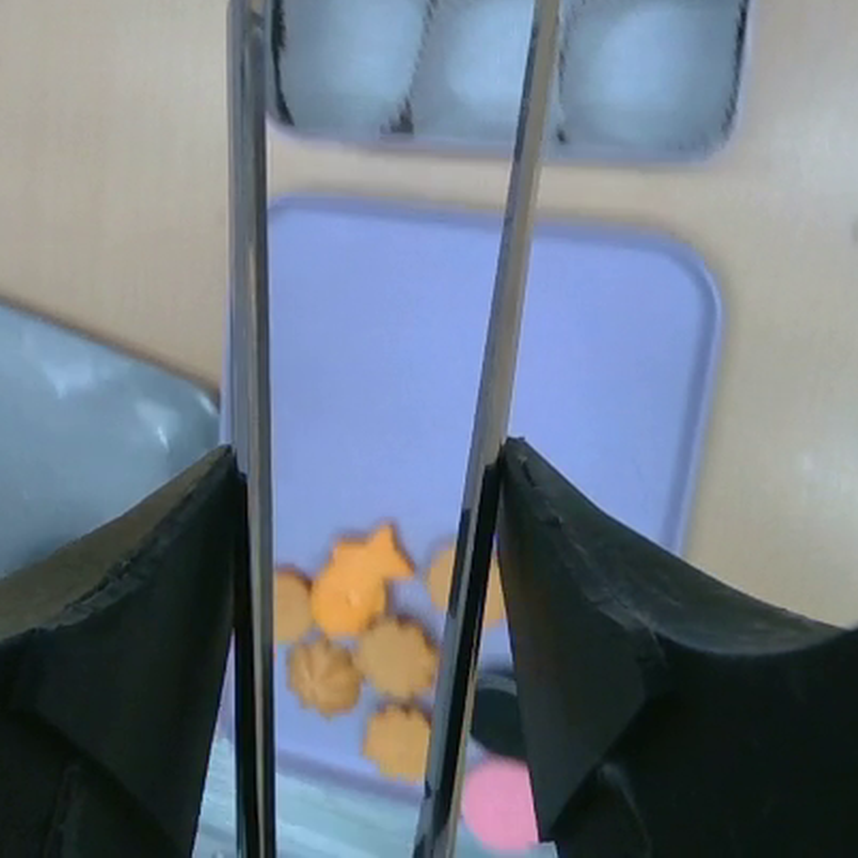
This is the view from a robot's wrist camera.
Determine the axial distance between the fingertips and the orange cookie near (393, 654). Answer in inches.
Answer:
2.7
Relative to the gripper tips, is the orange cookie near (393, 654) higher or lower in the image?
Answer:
lower
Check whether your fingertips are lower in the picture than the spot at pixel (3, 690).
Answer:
no
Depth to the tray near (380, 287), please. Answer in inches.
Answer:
15.3
